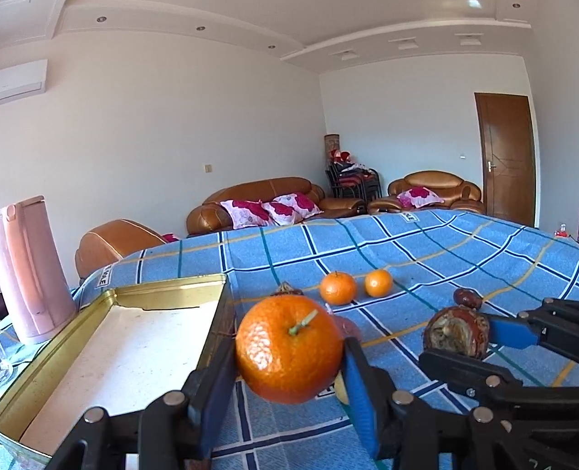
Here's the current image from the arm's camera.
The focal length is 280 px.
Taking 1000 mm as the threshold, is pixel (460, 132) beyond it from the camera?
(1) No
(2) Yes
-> (2)
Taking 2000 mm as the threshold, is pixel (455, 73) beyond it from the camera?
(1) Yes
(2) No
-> (1)
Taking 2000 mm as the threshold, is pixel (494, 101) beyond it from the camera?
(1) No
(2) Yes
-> (2)
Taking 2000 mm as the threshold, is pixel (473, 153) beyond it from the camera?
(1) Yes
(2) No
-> (1)
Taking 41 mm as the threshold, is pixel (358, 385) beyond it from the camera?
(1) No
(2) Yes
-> (2)
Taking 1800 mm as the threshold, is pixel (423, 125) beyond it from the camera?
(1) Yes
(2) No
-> (1)
